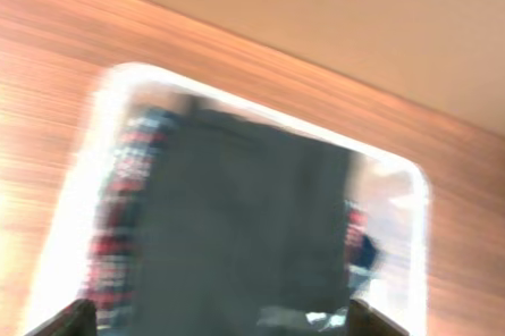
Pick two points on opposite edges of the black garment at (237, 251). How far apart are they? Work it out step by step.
Actual size ≈ 15.1 cm
Endpoints: (138, 248), (342, 256)
Size in the image = √((342 − 138)² + (256 − 248)²) = 204 px
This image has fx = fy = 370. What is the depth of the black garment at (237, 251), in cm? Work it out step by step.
Depth = focal length × actual size ÷ size in the image = 370 × 15.1 ÷ 204 = 27.4 cm
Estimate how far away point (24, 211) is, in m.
0.334
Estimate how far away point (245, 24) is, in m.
0.427
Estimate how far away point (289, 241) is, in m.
0.272
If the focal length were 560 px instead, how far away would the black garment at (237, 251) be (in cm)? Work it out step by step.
Depth = focal length × actual size ÷ size in the image = 560 × 15.1 ÷ 204 = 41.5 cm
